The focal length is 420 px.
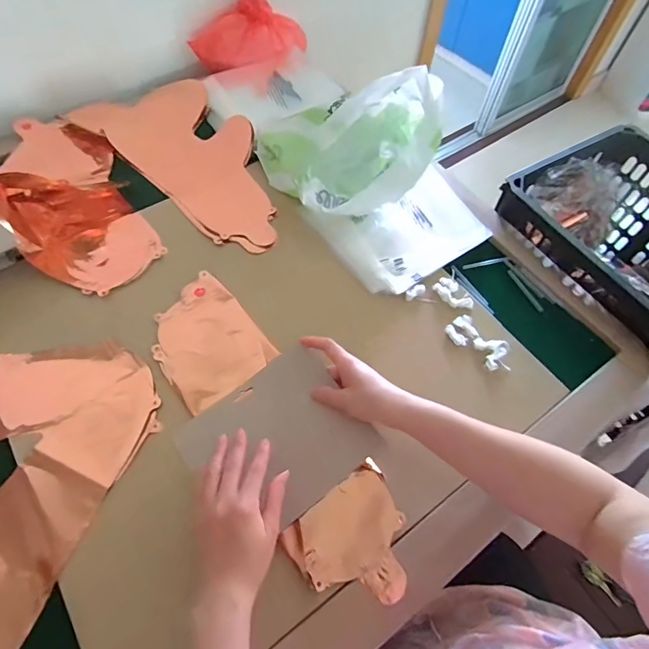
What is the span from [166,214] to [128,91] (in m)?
0.360

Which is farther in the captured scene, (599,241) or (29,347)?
(599,241)

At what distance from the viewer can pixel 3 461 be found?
0.474 m

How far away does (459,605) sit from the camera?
1.747ft

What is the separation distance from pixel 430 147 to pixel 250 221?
0.297 m

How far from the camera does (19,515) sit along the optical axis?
0.428 meters

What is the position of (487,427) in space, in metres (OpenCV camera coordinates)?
(0.165, 0.104, 0.422)

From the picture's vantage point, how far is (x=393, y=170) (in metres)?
0.620

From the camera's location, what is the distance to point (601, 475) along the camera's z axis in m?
0.394

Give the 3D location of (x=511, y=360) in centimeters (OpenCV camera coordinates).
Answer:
(24.6, 4.7, 55.2)

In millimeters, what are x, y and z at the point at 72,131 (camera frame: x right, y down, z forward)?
(-446, -342, 743)

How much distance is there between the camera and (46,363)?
0.525 meters

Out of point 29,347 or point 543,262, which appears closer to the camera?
point 29,347

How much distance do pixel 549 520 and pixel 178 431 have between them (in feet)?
1.315

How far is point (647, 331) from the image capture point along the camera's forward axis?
583 mm

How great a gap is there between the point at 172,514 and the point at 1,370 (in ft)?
0.985

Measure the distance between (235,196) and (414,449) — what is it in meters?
0.483

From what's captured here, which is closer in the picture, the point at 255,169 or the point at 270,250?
the point at 270,250

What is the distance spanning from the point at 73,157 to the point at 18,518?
1.990 ft

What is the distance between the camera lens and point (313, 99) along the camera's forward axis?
79.6 centimetres

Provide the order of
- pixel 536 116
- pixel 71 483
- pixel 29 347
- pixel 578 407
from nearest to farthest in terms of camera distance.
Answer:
pixel 71 483, pixel 29 347, pixel 578 407, pixel 536 116

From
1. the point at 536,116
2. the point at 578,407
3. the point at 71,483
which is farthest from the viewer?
the point at 536,116

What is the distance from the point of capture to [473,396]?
53.7 cm
